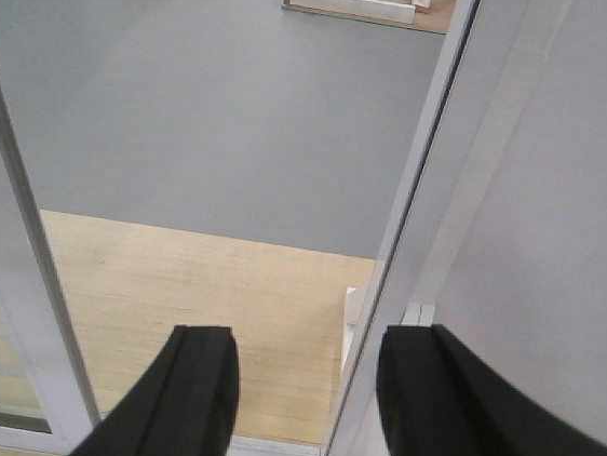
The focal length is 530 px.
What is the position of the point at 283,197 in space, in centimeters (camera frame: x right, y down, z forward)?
(-6.3, -9.7, 166.5)

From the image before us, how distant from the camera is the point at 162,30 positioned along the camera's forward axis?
2377 mm

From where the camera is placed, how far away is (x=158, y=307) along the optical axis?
1.270 meters

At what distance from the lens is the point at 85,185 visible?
5.132 feet

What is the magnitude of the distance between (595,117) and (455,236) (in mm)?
170

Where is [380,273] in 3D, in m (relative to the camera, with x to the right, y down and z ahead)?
(0.091, 0.055, 0.631)

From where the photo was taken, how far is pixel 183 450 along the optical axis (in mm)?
79

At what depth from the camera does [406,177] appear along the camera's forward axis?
54.2cm

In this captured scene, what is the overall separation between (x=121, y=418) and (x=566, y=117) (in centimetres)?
41.3

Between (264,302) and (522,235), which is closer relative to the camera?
(522,235)

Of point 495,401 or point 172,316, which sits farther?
point 172,316

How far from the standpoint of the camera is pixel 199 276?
53.54 inches

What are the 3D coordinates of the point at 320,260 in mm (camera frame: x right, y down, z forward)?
(46, 91, 1470)

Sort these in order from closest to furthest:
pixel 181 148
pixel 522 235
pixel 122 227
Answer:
pixel 522 235
pixel 122 227
pixel 181 148

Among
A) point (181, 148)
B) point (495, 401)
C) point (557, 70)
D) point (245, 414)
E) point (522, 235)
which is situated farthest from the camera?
point (181, 148)

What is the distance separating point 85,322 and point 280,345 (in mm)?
440

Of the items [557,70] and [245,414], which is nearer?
[557,70]

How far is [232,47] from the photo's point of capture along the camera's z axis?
92.70 inches

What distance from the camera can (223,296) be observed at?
1326 mm

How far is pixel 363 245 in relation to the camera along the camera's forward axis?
60.86 inches

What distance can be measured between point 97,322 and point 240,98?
1.119 metres

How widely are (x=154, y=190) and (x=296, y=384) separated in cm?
74.1

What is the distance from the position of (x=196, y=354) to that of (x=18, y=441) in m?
1.089
